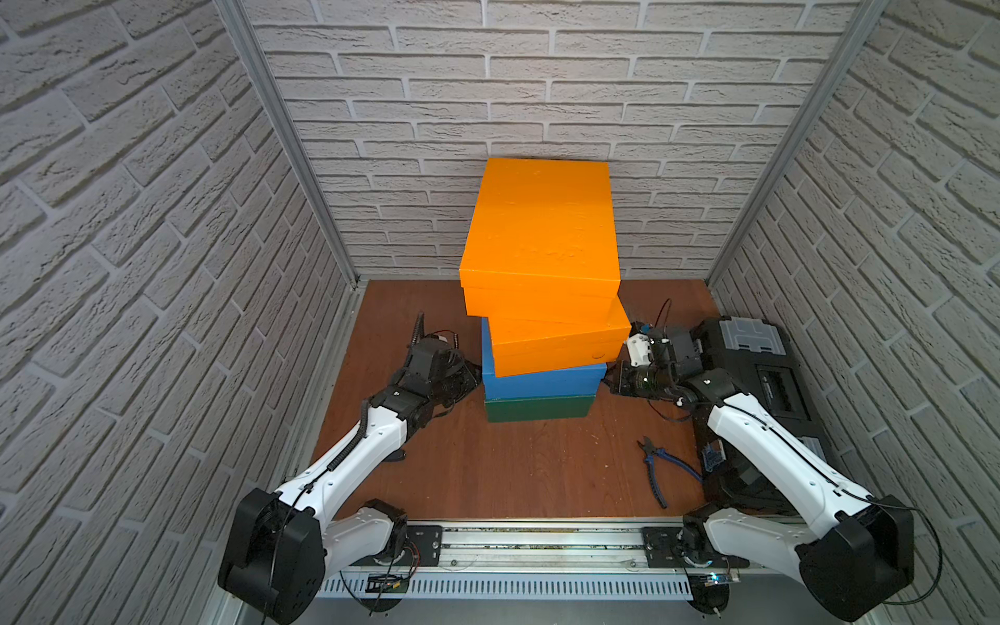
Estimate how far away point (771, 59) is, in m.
0.78
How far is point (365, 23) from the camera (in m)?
0.73
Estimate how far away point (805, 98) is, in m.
0.84
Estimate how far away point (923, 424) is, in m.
0.62
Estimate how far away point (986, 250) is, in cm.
53.3
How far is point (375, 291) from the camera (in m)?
1.21
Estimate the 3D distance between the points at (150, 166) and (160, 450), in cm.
43.2
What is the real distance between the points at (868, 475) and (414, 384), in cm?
86.8
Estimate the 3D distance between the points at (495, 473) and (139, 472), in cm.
60.2
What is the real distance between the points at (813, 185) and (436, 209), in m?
0.92
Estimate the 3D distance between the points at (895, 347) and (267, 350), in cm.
123.5
